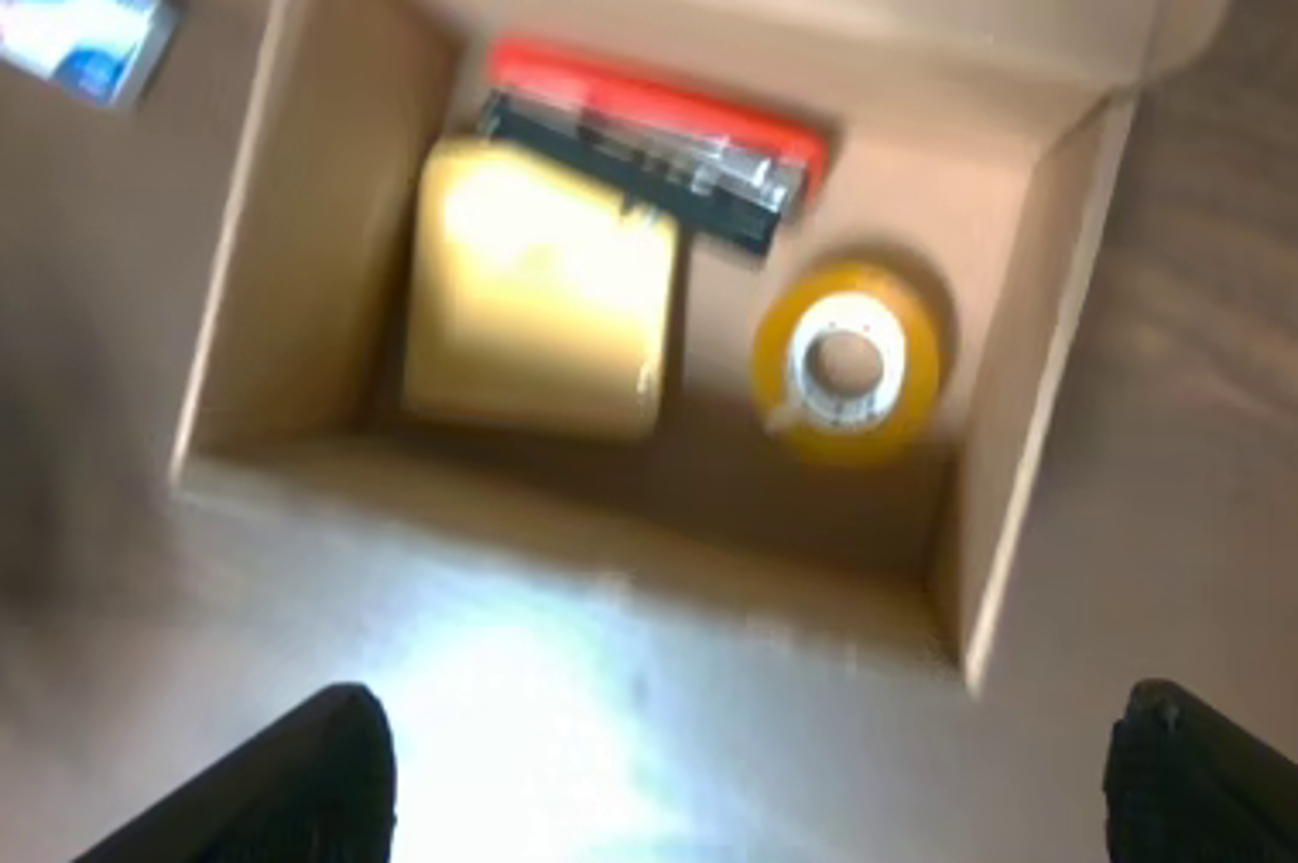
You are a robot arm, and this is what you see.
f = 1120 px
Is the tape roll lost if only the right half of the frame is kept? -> No.
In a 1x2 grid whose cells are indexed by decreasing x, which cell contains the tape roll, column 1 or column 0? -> Column 0.
